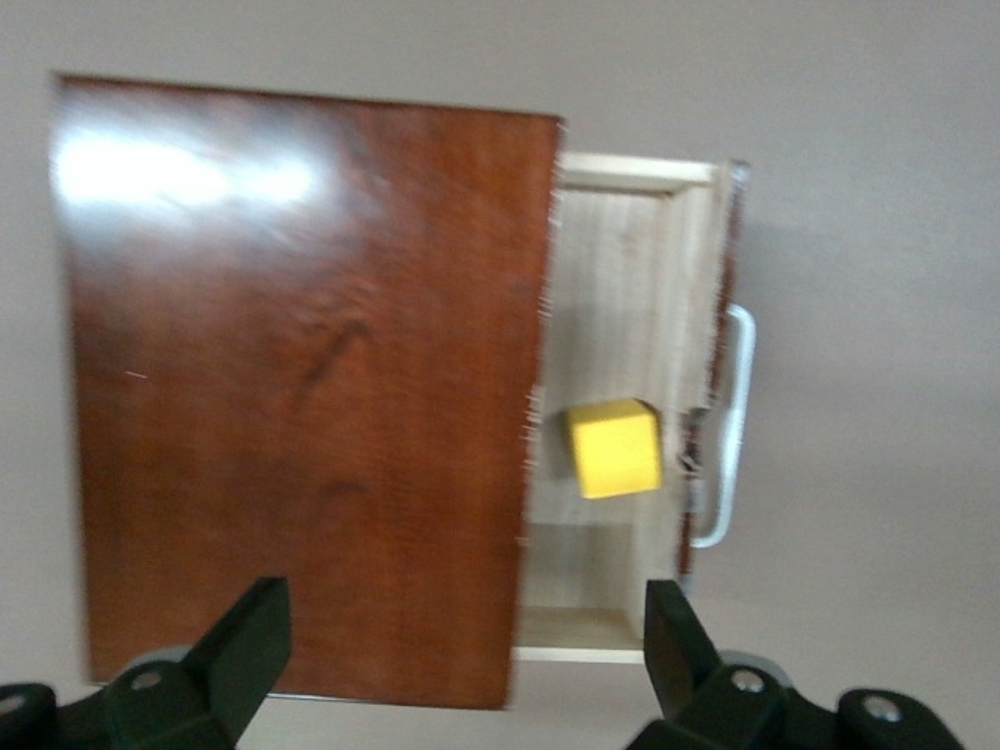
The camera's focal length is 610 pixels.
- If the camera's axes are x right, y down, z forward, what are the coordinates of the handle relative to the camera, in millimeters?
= [207, -53, 530]
